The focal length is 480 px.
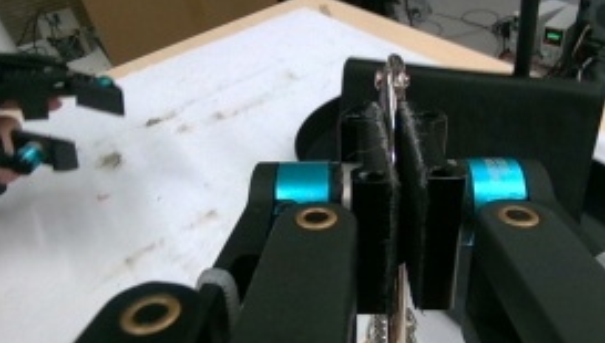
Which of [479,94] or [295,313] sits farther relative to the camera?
[479,94]

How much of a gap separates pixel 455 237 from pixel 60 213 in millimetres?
420

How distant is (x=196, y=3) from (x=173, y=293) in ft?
6.697

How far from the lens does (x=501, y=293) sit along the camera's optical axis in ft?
0.214

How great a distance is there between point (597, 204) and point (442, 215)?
0.977ft

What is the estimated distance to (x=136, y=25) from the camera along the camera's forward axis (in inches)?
74.89

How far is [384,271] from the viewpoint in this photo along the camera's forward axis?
8.8 centimetres

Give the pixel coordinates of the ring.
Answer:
[393, 80]

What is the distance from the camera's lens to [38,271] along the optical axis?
38.3 centimetres

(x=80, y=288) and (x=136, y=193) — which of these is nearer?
(x=80, y=288)

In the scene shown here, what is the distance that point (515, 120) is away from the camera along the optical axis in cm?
31.1

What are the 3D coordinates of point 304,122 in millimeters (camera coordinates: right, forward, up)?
(3, 419, 42)

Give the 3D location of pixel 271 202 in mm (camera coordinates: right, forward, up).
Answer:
(-5, 89, -6)

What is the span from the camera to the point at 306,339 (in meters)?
0.053

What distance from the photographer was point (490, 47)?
1786 millimetres

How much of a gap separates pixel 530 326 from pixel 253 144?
41.2 cm

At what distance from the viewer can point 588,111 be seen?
0.942ft

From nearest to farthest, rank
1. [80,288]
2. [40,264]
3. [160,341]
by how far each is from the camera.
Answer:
[160,341]
[80,288]
[40,264]
